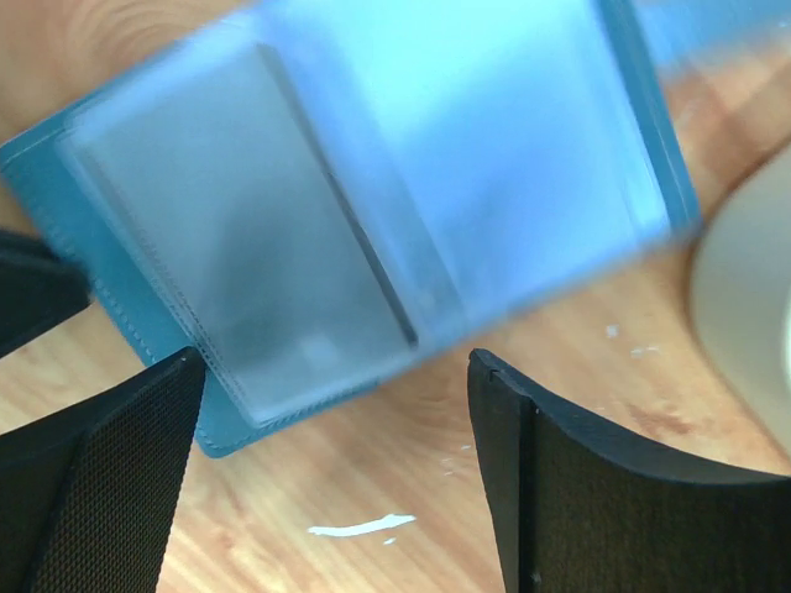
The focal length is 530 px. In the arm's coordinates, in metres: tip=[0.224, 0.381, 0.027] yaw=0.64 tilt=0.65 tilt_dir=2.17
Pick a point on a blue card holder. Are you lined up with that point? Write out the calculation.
Blue card holder: pixel (258, 190)
Going straight down, the gripper lands at: (336, 360)
Offset right in the picture ≈ -0.019 m
Offset up in the picture ≈ 0.048 m
Picture right, in the arm's axes = (cos(yaw), sin(yaw)) = (cos(0.64), sin(0.64)) = (0.802, 0.597)
Picture up, in the arm's axes = (-sin(yaw), cos(yaw)) = (-0.597, 0.802)
Move = offset right × picture right + offset up × picture up = -0.019 × (0.802, 0.597) + 0.048 × (-0.597, 0.802) = (-0.044, 0.027) m
Goal = tip + move = (0.224, 0.381) + (-0.044, 0.027) = (0.180, 0.408) m
Length of the move = √((-0.044)² + 0.027²) = 0.052 m
Lined up (within 0.02 m)? 0.052 ≥ 0.02, so no
